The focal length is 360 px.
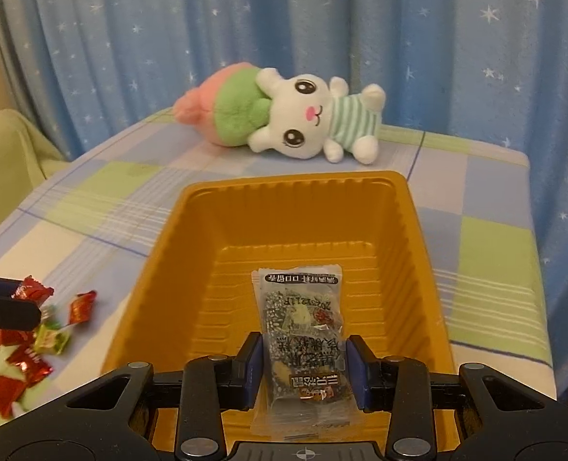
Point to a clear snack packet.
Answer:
(300,333)

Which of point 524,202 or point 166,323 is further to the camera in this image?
point 524,202

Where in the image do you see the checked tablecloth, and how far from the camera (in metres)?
(112, 191), 0.523 metres

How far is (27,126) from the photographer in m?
1.159

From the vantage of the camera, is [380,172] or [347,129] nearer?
[380,172]

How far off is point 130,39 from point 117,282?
777mm

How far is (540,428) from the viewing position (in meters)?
0.049

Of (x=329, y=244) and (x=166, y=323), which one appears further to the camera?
(x=329, y=244)

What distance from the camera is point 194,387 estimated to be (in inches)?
3.07

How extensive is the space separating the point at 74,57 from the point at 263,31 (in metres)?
0.750

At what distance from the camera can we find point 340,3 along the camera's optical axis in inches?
21.18

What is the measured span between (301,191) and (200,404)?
0.282 meters

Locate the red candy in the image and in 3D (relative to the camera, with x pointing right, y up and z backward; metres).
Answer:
[32, 289], at (-0.157, -0.033, -0.183)

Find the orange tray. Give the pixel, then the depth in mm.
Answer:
[408,230], 263 mm

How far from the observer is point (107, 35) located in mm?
828

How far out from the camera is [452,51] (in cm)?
52.6

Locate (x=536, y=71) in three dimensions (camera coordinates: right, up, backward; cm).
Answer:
(39.2, 26.2, -43.1)

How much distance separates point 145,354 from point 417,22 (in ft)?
2.189

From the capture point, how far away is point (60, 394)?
0.254 meters

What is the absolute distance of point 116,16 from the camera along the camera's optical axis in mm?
797

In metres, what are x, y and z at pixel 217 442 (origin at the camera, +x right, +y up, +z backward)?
(-0.013, -0.038, -0.057)
